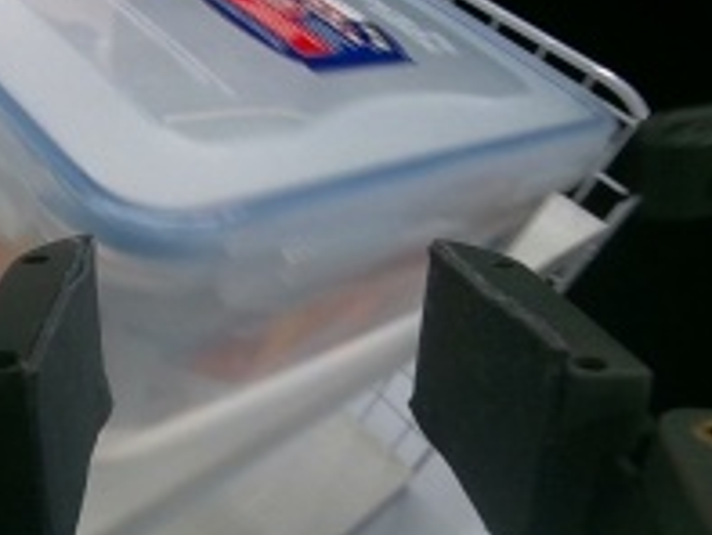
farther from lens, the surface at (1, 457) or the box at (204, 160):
the box at (204, 160)
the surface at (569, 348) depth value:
87 millimeters
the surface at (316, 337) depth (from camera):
199 millimeters
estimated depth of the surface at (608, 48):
1113 millimeters
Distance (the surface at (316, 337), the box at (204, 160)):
72 millimeters
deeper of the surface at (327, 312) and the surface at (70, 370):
the surface at (327, 312)
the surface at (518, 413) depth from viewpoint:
91 millimeters
